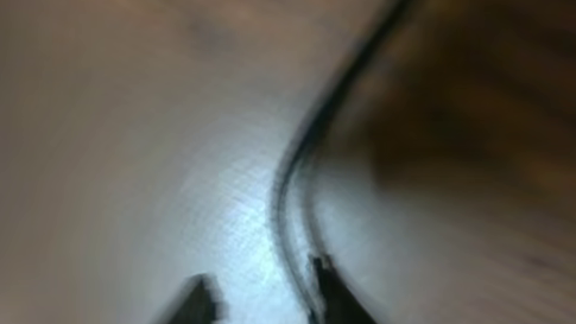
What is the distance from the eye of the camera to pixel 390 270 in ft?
0.422

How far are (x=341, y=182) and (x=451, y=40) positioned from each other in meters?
0.051

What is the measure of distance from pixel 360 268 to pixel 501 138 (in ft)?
0.191

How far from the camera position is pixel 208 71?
12.7 centimetres

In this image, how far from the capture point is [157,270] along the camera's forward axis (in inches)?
6.07

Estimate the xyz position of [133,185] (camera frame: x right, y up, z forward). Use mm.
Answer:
(-61, -9, 147)

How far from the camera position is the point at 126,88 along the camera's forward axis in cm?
13.7

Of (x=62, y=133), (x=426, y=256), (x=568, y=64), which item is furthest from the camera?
(x=62, y=133)

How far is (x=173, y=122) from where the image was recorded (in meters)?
0.135

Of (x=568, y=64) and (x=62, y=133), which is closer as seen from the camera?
(x=568, y=64)

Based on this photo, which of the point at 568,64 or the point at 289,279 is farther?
the point at 289,279

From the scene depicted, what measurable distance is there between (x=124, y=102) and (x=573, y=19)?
13.6cm

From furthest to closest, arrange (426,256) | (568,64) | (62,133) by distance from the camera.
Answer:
(62,133), (426,256), (568,64)

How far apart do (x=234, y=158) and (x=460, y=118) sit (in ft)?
0.231

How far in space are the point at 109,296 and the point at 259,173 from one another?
0.096 metres

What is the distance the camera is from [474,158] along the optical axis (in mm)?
114

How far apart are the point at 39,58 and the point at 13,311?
135mm

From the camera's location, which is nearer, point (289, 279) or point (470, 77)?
point (470, 77)

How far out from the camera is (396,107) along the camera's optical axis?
0.379ft

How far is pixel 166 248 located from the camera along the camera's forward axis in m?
0.150

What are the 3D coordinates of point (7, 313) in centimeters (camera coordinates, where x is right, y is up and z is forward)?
(-14.7, -8.0, 18.8)

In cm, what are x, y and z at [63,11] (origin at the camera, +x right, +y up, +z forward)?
(-8.3, 5.6, 13.4)

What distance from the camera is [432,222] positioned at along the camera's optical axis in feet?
0.398
